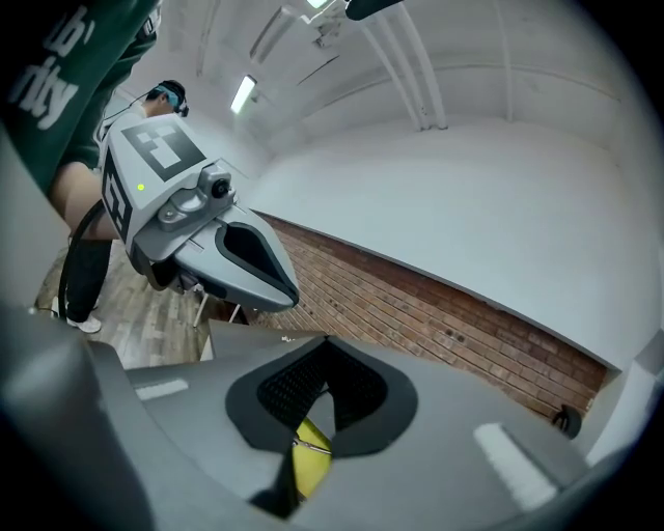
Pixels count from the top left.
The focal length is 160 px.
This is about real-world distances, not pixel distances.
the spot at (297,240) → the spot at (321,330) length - 1.062m.
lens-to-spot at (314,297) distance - 1.333m.
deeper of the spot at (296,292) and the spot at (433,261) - The spot at (433,261).
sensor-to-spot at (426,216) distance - 0.873m.
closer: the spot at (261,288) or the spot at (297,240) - The spot at (261,288).
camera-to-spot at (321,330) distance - 1.163m.
